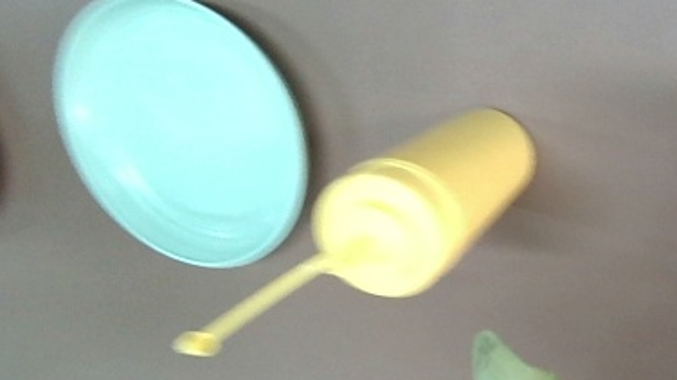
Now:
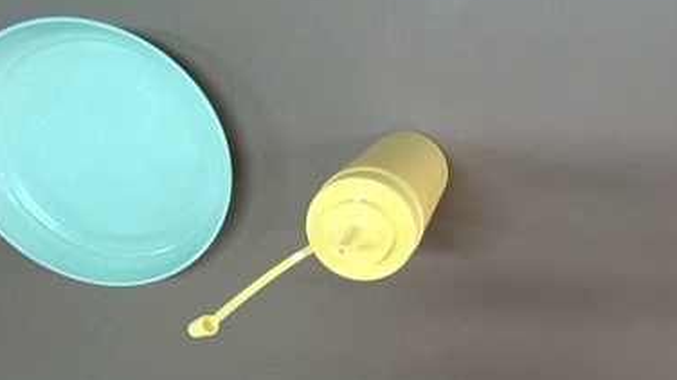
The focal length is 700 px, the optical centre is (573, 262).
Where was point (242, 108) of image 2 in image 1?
[315, 82]
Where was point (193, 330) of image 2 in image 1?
[184, 347]
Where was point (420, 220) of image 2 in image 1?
[457, 223]
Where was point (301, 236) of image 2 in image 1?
hidden
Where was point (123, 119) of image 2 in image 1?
[204, 95]
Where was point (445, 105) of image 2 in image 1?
[528, 77]
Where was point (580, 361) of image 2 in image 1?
out of view
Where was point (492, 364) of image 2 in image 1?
[581, 378]
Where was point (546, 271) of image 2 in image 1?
[645, 276]
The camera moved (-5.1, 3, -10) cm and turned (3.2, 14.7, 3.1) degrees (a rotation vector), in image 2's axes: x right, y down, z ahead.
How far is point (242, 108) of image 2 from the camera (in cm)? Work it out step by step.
In image 1: (315, 82)
Lens distortion: small
With the camera's turn undone = (315, 82) rotated by (-3.2, -14.7, -3.1) degrees = (79, 122)
Parallax in x = 79 - 242 = -163 px
Pixels from centre = 79 - 573 = -494 px
Depth = (focal length * move right - pixels from centre * move ahead) / parallax = (700 * (-5.1) - (-494) * (-10)) / (-163) = (-3570 - 4940) / (-163) = -8510 / (-163) = 52.2 cm
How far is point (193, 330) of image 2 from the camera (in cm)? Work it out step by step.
In image 1: (184, 347)
Lens distortion: small
With the camera's turn undone = (184, 347) rotated by (-3.2, -14.7, -3.1) degrees = (-96, 441)
Parallax in x = -96 - 193 = -289 px
Pixels from centre = -96 - 573 = -669 px
Depth = (focal length * move right - pixels from centre * move ahead) / parallax = (700 * (-5.1) - (-669) * (-10)) / (-289) = (-3570 - 6690) / (-289) = -10260 / (-289) = 35.5 cm
